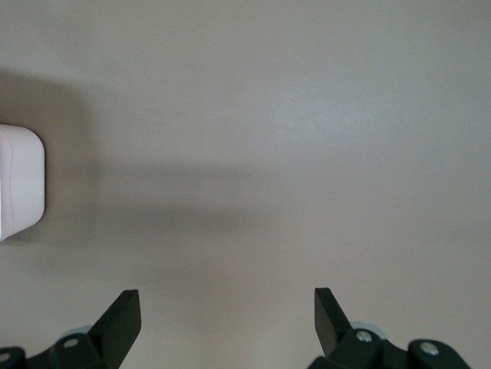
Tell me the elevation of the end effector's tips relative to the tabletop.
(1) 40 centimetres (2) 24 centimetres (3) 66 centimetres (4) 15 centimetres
(1)
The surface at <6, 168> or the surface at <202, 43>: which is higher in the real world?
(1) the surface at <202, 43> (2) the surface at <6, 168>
(2)
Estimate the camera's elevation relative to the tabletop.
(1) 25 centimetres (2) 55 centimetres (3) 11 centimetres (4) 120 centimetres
(2)
